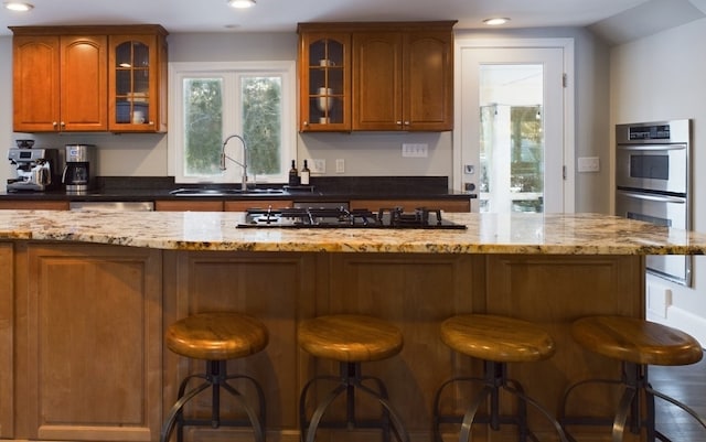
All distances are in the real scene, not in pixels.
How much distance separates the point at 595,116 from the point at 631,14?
0.84 metres

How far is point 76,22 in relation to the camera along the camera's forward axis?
4.14 metres

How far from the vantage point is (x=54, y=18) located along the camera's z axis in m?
4.04

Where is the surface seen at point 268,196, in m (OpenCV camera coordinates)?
(-0.62, -0.18, 3.95)

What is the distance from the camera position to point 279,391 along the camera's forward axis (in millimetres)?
2041

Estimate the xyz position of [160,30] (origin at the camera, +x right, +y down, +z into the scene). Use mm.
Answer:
(-1537, -1524, 4281)

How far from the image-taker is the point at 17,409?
2080 millimetres

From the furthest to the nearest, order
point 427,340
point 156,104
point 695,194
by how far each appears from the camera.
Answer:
point 156,104
point 695,194
point 427,340

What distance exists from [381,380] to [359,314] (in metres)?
0.26

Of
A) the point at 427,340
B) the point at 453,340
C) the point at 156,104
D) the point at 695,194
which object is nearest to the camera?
the point at 453,340

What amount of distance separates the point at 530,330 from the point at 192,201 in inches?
113

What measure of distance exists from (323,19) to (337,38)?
0.56 feet

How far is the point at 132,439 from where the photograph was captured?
6.73ft

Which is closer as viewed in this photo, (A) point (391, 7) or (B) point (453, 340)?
(B) point (453, 340)

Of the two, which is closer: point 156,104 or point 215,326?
point 215,326

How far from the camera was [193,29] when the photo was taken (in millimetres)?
4383

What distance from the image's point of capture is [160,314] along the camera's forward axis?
2.03 meters

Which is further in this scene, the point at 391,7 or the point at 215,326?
the point at 391,7

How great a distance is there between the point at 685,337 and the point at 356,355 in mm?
1049

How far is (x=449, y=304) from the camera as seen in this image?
1.99 metres

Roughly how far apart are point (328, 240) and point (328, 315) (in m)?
0.38

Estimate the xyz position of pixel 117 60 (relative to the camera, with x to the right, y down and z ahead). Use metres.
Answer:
(-1.87, -1.28, 4.27)

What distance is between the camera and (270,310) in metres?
2.01
